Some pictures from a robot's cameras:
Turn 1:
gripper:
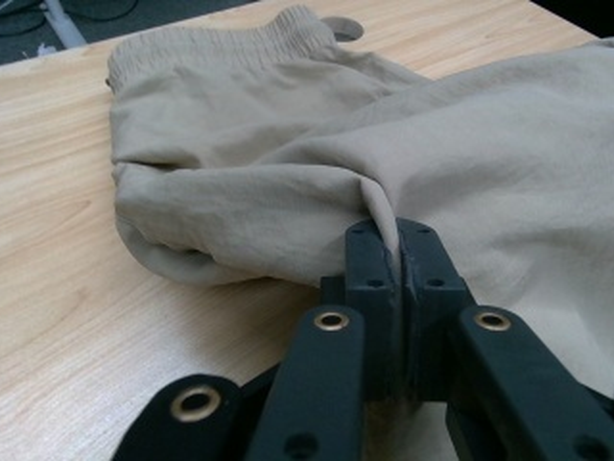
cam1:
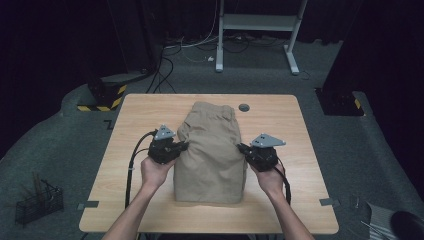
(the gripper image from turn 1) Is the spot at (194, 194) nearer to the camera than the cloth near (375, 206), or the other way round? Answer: The cloth near (375, 206).
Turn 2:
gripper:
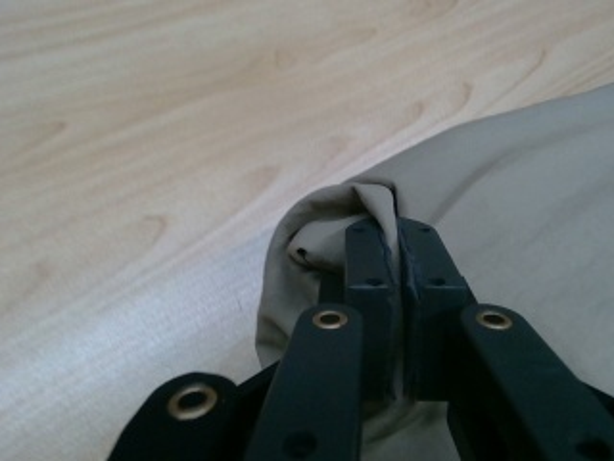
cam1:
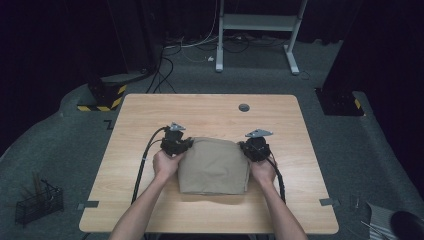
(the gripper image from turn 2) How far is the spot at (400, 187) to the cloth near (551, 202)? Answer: Approx. 1.7 inches.
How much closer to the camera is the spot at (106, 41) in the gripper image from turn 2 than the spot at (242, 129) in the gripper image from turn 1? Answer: 1.7 inches.
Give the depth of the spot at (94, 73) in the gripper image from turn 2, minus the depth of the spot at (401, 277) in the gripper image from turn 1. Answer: 4.5 inches.
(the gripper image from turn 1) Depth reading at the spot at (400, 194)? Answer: Approx. 4.0 inches.
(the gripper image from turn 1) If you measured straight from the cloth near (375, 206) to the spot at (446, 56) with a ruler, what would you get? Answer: Approx. 14.4 inches.
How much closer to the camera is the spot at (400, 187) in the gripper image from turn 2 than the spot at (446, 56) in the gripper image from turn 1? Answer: 10.9 inches.
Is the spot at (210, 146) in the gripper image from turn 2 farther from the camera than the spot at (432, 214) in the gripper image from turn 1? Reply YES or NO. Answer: YES.
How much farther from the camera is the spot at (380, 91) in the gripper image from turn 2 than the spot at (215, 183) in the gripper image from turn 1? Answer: 3.6 inches.
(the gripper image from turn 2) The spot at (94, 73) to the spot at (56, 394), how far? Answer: Approx. 5.5 inches.
